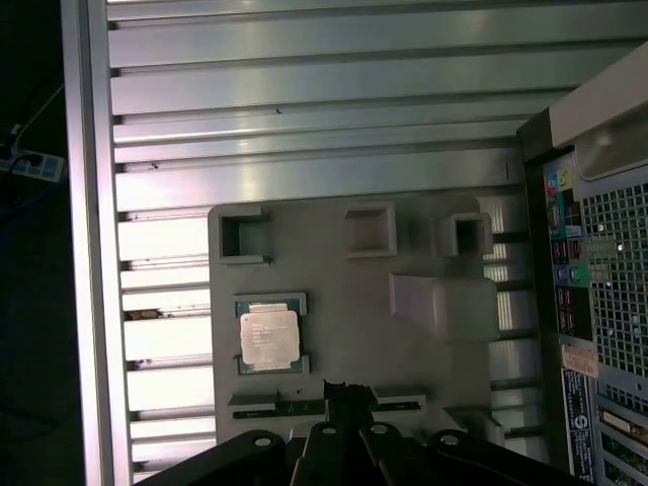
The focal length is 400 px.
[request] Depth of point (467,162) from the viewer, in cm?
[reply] 33.0
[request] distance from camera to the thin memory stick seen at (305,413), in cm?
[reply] 30.1
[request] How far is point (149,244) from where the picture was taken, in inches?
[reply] 12.6
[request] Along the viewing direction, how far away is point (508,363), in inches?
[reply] 12.7
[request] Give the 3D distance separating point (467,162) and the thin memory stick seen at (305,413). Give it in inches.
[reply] 9.3
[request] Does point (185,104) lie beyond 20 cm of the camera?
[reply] Yes.
